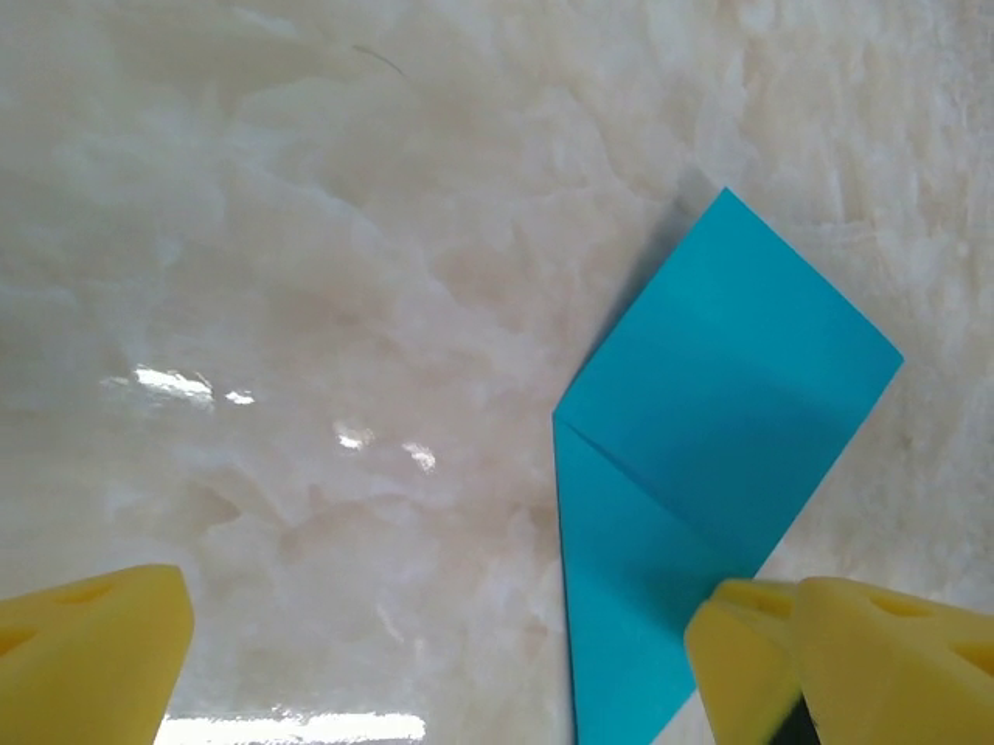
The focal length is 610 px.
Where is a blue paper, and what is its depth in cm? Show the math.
Pixel: (726, 391)
Edges: (570, 634), (806, 264)
Apparent span = √((806 − 570)² + (634 − 264)²) = 439 px
Actual span ≈ 14.8 cm
Distance = focal length × actual span ÷ apparent span = 610 × 14.8 ÷ 439 = 20.6 cm
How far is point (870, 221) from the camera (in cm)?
29.9
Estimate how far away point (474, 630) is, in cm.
17.8
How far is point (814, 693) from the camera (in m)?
0.087
